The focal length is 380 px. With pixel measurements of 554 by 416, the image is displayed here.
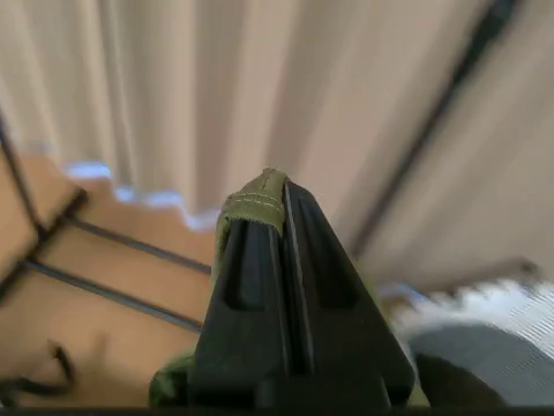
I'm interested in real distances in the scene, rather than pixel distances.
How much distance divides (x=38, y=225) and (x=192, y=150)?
17.08 inches

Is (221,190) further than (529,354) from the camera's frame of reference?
Yes

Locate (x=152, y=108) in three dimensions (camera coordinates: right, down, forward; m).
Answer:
(-0.291, -0.234, 0.865)

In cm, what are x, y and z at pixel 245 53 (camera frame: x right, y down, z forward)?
(-6.2, -30.0, 73.1)

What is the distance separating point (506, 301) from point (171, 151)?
79.7 centimetres

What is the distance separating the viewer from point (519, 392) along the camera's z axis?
73.3 centimetres

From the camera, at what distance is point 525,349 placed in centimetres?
68.9

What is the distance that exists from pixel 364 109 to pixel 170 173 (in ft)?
1.837

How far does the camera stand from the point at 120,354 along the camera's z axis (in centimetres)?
80.3

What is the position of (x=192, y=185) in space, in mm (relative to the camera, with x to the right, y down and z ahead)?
(-228, -60, 1003)

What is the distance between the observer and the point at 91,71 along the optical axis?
2.730ft

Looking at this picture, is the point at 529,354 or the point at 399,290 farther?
the point at 399,290

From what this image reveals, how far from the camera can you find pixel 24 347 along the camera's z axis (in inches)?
30.20

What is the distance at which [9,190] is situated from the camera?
98.6cm

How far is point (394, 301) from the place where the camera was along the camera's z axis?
3.501 ft

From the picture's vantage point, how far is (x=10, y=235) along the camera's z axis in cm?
90.7

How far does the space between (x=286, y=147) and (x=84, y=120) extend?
524mm

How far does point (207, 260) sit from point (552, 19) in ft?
2.740

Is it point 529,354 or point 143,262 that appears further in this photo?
point 143,262

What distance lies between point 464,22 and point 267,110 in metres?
0.393

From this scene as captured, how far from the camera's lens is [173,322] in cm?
86.9
